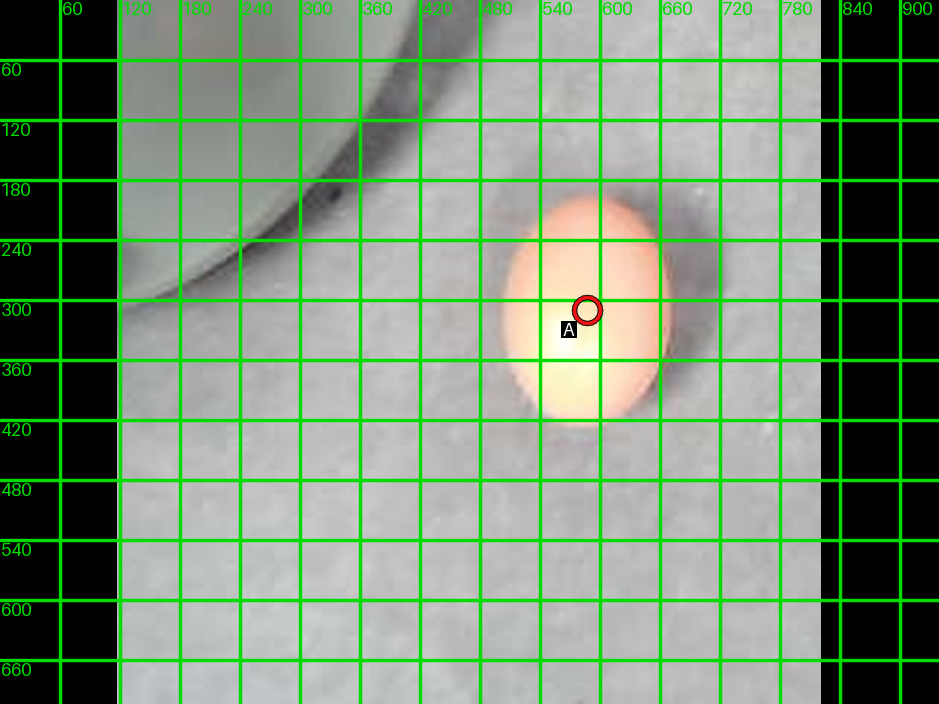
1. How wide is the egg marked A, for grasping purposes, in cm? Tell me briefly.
Looks like 4.3 centimeters.
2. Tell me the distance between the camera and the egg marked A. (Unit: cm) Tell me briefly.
Estimated at 32.9 centimeters.
